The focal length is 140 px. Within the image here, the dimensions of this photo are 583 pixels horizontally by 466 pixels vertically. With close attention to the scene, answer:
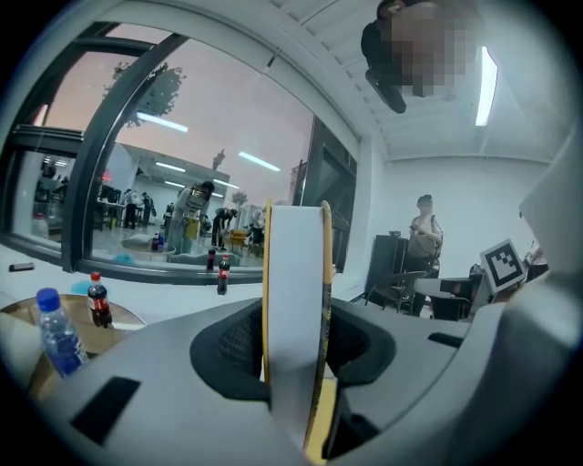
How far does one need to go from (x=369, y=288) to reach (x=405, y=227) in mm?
1394

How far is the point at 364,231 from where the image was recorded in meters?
1.828

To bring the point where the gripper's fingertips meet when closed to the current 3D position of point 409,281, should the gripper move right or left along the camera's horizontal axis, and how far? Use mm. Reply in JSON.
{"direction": "right", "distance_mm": 1112}

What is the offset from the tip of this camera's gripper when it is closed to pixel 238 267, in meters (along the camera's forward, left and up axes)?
(0.928, 0.423, -0.248)

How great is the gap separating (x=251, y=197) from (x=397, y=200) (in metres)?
2.817

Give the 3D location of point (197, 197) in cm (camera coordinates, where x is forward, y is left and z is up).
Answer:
(80.8, 62.2, 21.7)

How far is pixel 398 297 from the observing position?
111.4cm

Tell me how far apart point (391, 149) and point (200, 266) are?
3773mm

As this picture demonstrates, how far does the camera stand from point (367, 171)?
6.191 feet

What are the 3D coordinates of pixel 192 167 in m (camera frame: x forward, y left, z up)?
(0.762, 0.651, 0.412)

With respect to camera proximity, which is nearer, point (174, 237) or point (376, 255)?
point (174, 237)

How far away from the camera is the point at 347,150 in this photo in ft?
5.698

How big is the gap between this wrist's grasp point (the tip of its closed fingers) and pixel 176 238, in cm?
97.4

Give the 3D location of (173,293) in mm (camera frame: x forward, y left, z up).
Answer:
(562, 620, -342)

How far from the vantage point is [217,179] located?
883 mm

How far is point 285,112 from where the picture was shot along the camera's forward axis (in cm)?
117.3

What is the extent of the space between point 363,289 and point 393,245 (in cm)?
86.4

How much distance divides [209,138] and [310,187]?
991 mm

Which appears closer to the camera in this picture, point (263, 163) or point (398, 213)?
point (263, 163)

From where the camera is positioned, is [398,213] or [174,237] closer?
[174,237]

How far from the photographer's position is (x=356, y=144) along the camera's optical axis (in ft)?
6.396

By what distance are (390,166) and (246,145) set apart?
3058 millimetres

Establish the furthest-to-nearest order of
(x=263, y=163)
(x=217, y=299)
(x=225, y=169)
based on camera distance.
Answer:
1. (x=263, y=163)
2. (x=225, y=169)
3. (x=217, y=299)

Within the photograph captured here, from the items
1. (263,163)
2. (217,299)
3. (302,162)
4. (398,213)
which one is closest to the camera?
(217,299)

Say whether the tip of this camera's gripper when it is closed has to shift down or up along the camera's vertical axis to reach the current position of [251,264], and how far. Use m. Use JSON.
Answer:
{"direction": "down", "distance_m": 0.246}

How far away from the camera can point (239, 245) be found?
1042 mm

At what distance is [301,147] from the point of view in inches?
54.11
